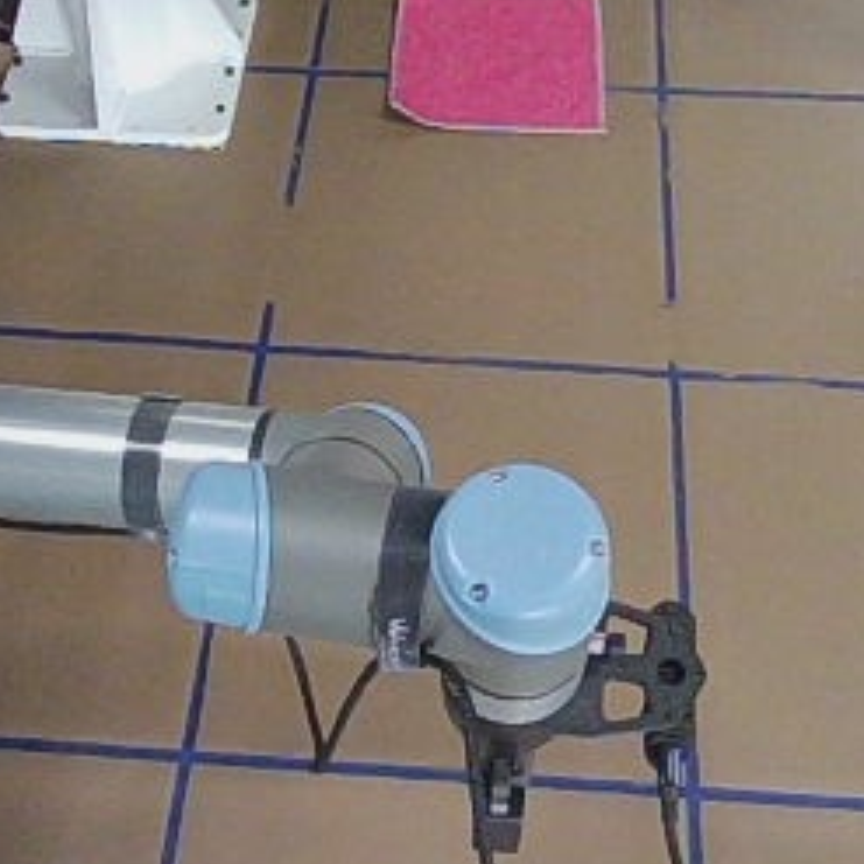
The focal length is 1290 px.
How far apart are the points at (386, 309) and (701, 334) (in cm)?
30.9
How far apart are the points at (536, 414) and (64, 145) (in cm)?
61.0
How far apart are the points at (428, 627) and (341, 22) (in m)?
1.120
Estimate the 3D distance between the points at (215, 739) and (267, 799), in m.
0.065
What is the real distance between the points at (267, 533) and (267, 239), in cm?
81.1
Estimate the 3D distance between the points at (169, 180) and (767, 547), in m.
0.721
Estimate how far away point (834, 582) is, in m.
1.112
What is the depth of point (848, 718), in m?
1.039
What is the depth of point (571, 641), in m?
0.555
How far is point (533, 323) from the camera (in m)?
1.272
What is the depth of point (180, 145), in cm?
140.4
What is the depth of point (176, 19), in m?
1.404
